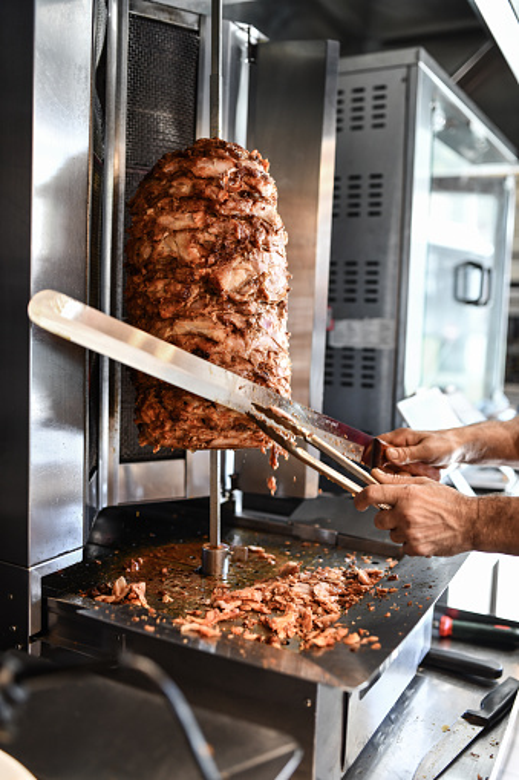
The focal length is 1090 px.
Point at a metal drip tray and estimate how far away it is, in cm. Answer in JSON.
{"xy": [241, 664], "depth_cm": 119.1}
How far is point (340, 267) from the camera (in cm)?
205.0
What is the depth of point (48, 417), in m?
1.306
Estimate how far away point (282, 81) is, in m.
1.756
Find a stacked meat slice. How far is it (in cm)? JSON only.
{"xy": [207, 285], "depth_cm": 138.1}
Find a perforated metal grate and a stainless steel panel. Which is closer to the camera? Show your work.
Perforated metal grate: pixel (153, 137), depth ~ 156.2 cm
Stainless steel panel: pixel (303, 216), depth ~ 177.9 cm
Compare the depths: 156.2 < 177.9
Closer: perforated metal grate
